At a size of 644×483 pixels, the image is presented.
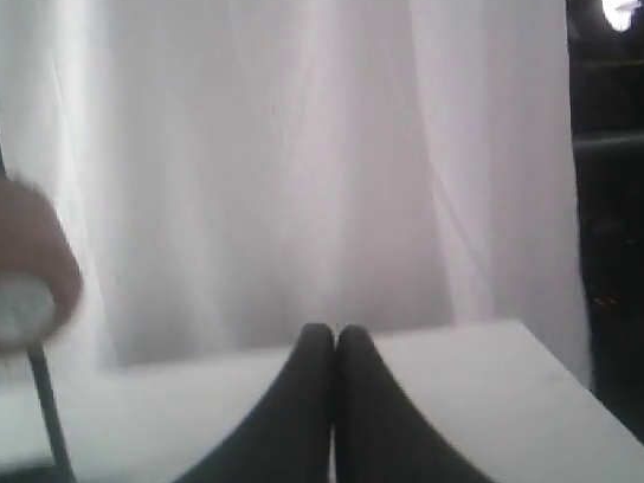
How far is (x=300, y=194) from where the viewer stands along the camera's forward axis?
0.703m

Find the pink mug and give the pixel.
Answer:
(11,266)

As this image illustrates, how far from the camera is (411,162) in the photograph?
713 mm

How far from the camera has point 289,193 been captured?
702mm

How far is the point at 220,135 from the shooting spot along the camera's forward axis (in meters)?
0.679

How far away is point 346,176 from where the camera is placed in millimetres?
706
